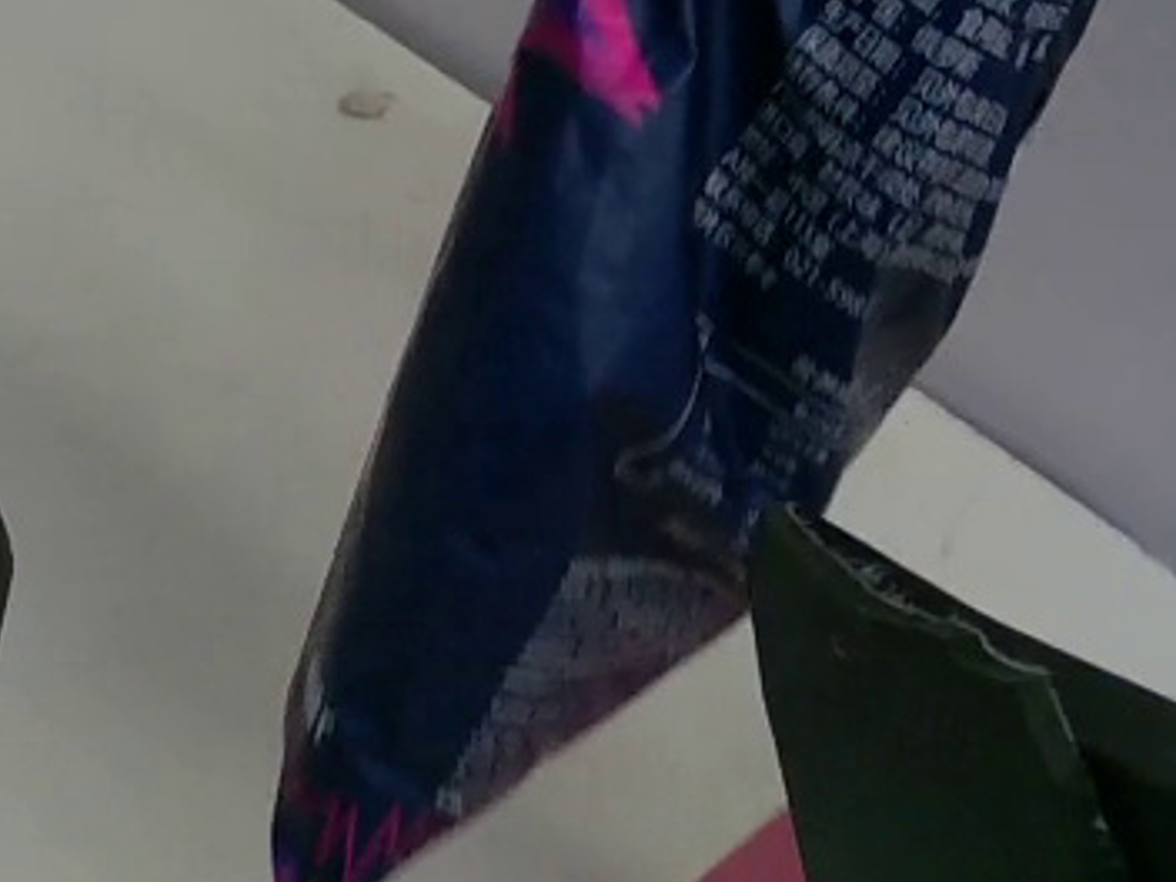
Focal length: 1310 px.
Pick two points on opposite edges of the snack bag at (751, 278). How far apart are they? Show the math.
Actual size ≈ 7.3 cm
Endpoints: (478, 156), (926, 357)
Size in pixels = √((926 − 478)² + (357 − 156)²) = 491 px
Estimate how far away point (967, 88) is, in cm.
17.6
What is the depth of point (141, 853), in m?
0.508
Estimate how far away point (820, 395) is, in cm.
19.2
